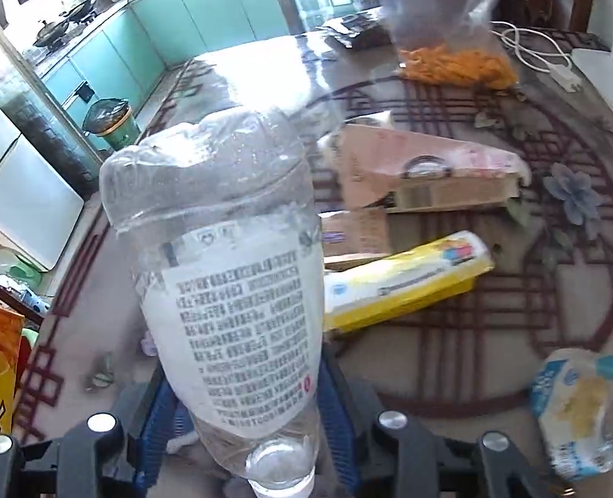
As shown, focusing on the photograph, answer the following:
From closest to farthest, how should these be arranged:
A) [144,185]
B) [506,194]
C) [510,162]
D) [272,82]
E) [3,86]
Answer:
[144,185] → [510,162] → [506,194] → [272,82] → [3,86]

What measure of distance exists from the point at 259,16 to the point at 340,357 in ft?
8.749

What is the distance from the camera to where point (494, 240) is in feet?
0.945

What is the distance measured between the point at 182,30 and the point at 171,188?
293.6 cm

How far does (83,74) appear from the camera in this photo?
68.53 inches

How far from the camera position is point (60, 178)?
5.261 ft

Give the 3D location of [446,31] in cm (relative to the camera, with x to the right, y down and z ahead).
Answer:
(19.5, -28.1, 38.3)

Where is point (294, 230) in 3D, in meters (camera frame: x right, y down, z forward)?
(-0.003, -0.005, 0.089)

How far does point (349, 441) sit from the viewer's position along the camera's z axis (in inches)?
2.93

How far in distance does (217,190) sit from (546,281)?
0.946ft

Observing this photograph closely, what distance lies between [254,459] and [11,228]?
185.9 cm

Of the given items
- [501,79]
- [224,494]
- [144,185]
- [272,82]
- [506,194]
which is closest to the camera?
[144,185]

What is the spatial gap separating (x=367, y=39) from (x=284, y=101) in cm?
18.7

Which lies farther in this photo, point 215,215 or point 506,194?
point 506,194

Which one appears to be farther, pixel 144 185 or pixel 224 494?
pixel 224 494

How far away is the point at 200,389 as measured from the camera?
0.281ft

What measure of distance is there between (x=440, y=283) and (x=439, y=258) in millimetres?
19

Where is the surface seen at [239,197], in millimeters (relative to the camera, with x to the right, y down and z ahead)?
(-15, -12, 82)

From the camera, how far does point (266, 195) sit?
0.085 meters

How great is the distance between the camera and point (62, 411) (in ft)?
0.922

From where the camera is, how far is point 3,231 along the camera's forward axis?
1259mm

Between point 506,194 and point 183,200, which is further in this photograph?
point 506,194

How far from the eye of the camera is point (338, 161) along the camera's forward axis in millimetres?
325
